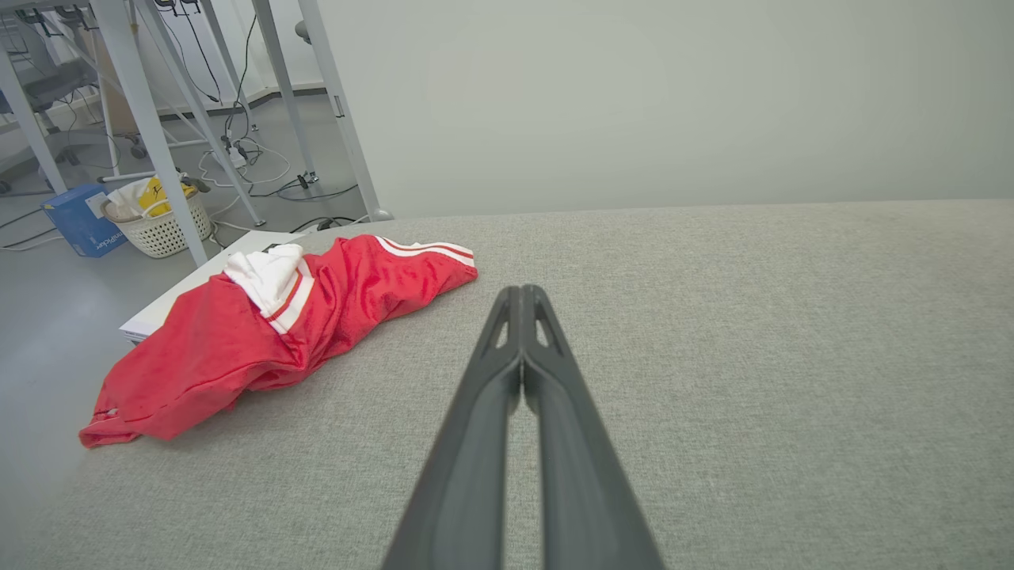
To centre the garment at (x=280, y=313), which direction would be counterproductive to pan, left or right?
right
With pixel columns counted from the left edge, is the basket at (x=153, y=234)'s column minus the centre column negative or positive?
negative
